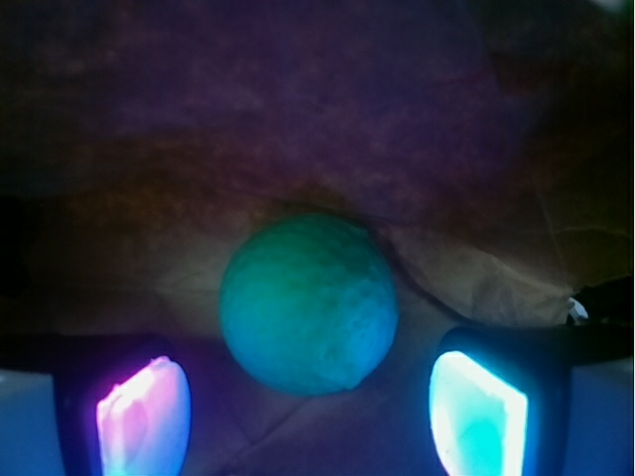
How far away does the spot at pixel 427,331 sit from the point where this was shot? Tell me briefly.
The distance from the camera to the spot at pixel 427,331 is 8.8 cm.
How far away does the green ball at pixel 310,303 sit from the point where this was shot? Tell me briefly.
The distance from the camera to the green ball at pixel 310,303 is 6.5 cm.
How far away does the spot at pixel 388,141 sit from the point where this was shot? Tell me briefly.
The distance from the camera to the spot at pixel 388,141 is 8.0 cm.
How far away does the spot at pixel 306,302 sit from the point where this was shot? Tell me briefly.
The distance from the camera to the spot at pixel 306,302 is 6.5 cm.
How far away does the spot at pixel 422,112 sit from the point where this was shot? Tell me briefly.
The distance from the camera to the spot at pixel 422,112 is 7.7 cm.
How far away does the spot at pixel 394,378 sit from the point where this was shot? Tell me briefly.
The distance from the camera to the spot at pixel 394,378 is 8.3 cm.
